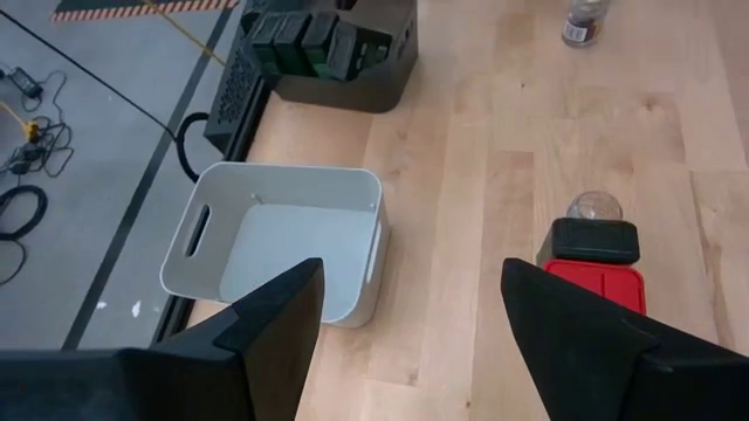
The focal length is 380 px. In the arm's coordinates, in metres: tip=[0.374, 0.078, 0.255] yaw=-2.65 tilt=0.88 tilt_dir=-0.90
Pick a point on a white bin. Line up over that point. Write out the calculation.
White bin: pixel (274, 215)
Going straight down, the gripper lands at: (452, 376)
Error right in the image ~ -0.186 m
Error up in the image ~ 0.174 m
Image right, in the arm's axes = (cos(yaw), sin(yaw)) = (cos(-2.65), sin(-2.65)) = (-0.882, -0.472)
Image up, in the arm's axes = (-sin(yaw), cos(yaw)) = (0.472, -0.882)
Move = error right * image right + error up * image up = -0.186 * (-0.882, -0.472) + 0.174 * (0.472, -0.882) = (0.246, -0.066) m
Goal = tip + move = (0.374, 0.078) + (0.246, -0.066) = (0.620, 0.012) m
Distance to move = sqrt(0.246**2 + (-0.066)**2) = 0.255 m
Lined up before moving (within 0.02 m)? 0.255 >= 0.02, so no
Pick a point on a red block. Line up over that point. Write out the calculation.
Red block: pixel (612, 281)
Going straight down, the gripper lands at: (452, 376)
Error right in the image ~ 0.117 m
Error up in the image ~ 0.050 m
Image right, in the arm's axes = (cos(yaw), sin(yaw)) = (cos(-2.65), sin(-2.65)) = (-0.882, -0.472)
Image up, in the arm's axes = (-sin(yaw), cos(yaw)) = (0.472, -0.882)
Move = error right * image right + error up * image up = 0.117 * (-0.882, -0.472) + 0.050 * (0.472, -0.882) = (-0.080, -0.099) m
Goal = tip + move = (0.374, 0.078) + (-0.080, -0.099) = (0.294, -0.021) m
Distance to move = sqrt((-0.080)**2 + (-0.099)**2) = 0.127 m
Lined up before moving (within 0.02 m)? 0.127 >= 0.02, so no
